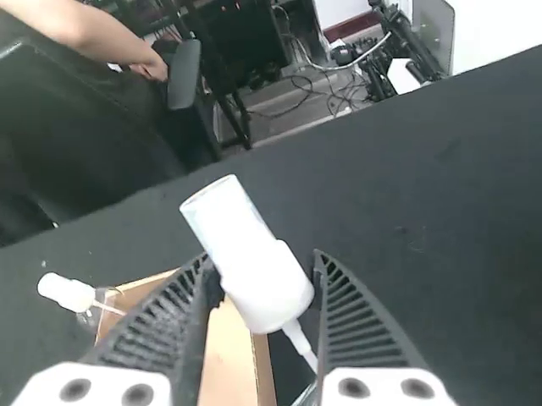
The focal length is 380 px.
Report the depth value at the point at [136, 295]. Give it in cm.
39.3 centimeters
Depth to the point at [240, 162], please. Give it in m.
0.472 meters
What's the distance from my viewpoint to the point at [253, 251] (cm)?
11.7 centimeters
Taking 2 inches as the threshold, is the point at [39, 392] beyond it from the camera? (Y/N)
Y
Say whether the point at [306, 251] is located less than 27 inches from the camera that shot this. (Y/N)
Y
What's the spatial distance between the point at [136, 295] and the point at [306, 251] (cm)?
17.8 centimeters
